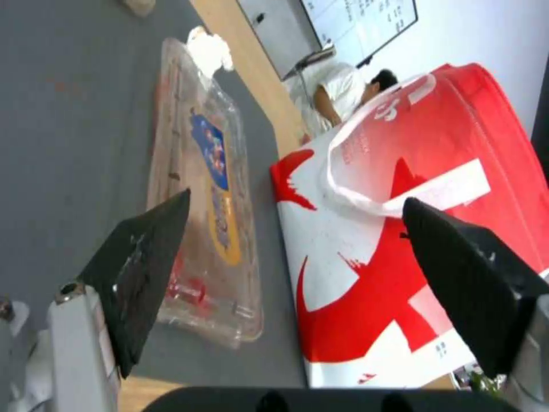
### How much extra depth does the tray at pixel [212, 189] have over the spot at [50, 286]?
Something like 13.2 centimetres.

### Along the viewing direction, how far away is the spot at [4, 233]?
The camera is 13.3 centimetres from the spot at [4, 233].

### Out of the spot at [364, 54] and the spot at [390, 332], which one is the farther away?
The spot at [364, 54] lies farther out.

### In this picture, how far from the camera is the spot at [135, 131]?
Somewhere near 23.1 centimetres.

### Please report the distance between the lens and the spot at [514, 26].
It's about 247.0 centimetres away.

